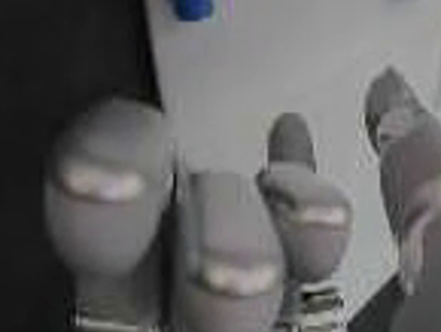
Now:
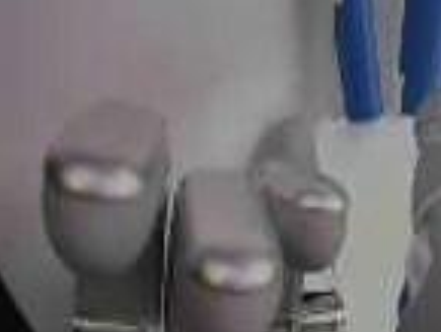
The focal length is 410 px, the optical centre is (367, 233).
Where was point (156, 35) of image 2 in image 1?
out of view
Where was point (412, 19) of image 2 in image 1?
out of view
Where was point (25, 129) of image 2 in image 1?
out of view
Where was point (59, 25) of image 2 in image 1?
out of view
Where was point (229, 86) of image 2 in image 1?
out of view
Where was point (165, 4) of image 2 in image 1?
out of view
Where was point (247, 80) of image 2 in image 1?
out of view
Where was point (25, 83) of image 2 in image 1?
out of view
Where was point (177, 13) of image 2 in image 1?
out of view
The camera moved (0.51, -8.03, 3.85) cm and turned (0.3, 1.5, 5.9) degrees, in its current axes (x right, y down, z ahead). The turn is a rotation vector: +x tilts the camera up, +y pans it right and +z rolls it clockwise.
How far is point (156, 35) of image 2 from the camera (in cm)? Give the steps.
Same point in image 1: out of view, so can't triangulate
Depth by eye ~ 8.7 cm
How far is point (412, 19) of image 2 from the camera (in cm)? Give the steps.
Same point in image 1: out of view, so can't triangulate
Depth by eye ~ 14.5 cm
